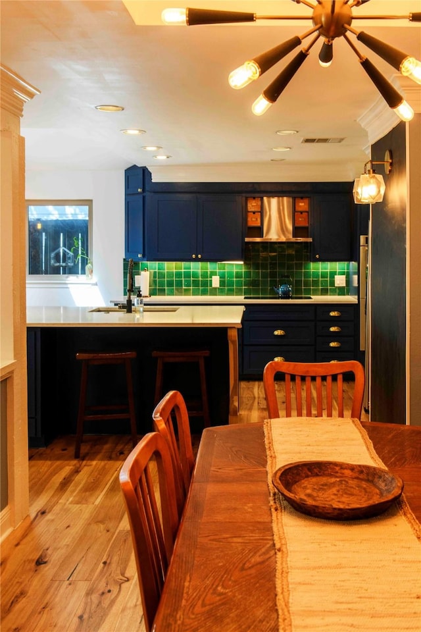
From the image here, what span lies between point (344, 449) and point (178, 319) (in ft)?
8.12

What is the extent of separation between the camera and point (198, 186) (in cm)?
683

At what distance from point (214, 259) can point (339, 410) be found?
4448mm

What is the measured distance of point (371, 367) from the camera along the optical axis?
14.3 ft

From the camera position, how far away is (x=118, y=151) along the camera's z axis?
5.76 meters

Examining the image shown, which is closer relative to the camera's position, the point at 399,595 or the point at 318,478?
the point at 399,595

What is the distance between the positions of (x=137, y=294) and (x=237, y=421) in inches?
127

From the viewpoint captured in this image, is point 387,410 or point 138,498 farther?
point 387,410

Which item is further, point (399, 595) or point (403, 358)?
point (403, 358)

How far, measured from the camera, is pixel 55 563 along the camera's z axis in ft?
8.66

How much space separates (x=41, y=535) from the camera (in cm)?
292

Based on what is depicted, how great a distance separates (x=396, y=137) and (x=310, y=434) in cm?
225

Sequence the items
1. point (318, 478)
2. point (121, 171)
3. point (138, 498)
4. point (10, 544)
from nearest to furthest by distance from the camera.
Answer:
point (138, 498) < point (318, 478) < point (10, 544) < point (121, 171)

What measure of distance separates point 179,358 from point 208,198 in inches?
125

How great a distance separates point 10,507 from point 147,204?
4505 millimetres

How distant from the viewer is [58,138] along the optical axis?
5.92 meters

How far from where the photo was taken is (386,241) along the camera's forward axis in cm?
386

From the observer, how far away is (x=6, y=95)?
279 cm

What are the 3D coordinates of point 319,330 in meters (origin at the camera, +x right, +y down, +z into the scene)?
(1.24, 0.16, 6.71)

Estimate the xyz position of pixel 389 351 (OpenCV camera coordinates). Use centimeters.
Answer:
(116, 23, 383)

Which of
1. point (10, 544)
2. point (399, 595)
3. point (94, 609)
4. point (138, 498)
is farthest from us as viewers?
point (10, 544)

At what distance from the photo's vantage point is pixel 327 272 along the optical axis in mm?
7234

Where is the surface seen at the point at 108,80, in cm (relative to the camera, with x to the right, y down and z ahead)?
(-58, -133, 334)
